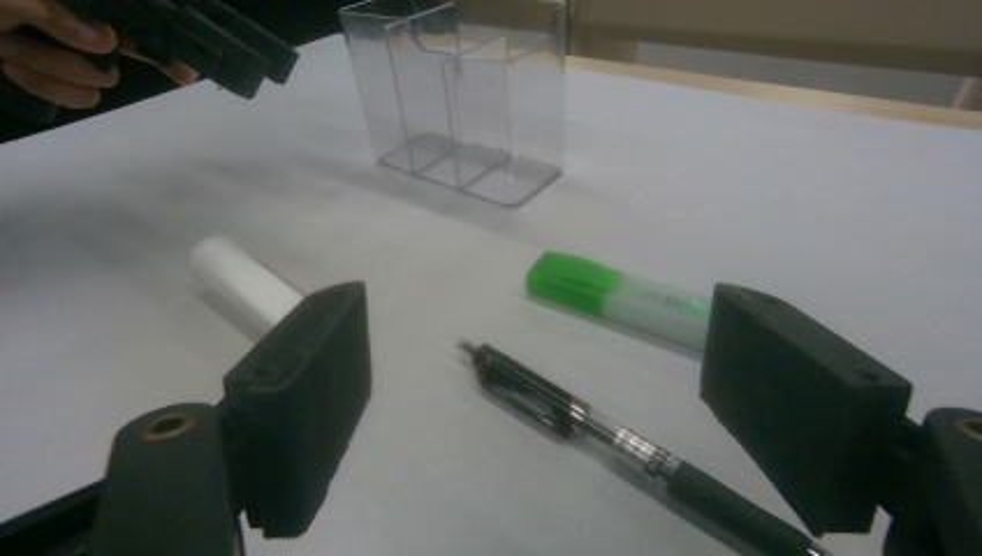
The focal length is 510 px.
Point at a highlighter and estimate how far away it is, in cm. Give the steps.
Position in the image: (614, 297)
Edges: (611, 321), (627, 273)
Span in pixels = sqrt((627 - 611)**2 + (321 - 273)**2) = 51 px
Physical span ~ 2.3 cm
Depth = focal length * physical span / span in pixels = 510 * 2.3 / 51 = 23.0 cm
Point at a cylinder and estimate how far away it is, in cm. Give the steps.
Position in the image: (244, 283)
Edges: (226, 299), (257, 262)
Span in pixels = sqrt((257 - 226)**2 + (299 - 262)**2) = 48 px
Physical span ~ 2.2 cm
Depth = focal length * physical span / span in pixels = 510 * 2.2 / 48 = 23.4 cm
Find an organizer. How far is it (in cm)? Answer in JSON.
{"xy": [468, 98], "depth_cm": 27.5}
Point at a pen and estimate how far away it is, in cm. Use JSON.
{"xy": [603, 436], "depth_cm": 17.2}
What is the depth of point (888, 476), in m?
0.067
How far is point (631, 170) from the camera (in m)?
0.328
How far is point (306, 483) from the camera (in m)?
0.070
